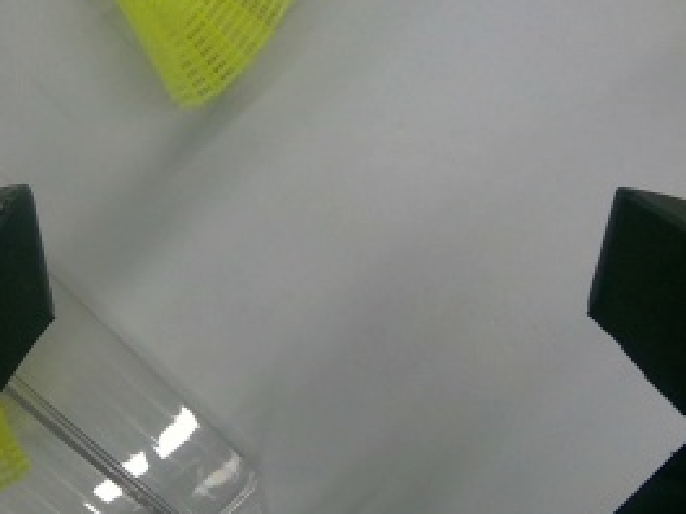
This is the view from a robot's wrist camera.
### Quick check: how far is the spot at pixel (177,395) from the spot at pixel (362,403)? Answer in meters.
0.07 m.

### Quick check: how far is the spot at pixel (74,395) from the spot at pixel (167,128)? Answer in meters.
0.09 m.

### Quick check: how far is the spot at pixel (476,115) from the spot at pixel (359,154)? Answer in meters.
0.05 m.

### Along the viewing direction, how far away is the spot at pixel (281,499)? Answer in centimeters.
21 cm.

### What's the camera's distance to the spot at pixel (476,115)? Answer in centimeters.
22 cm.

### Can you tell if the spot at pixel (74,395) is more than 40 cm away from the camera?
No.

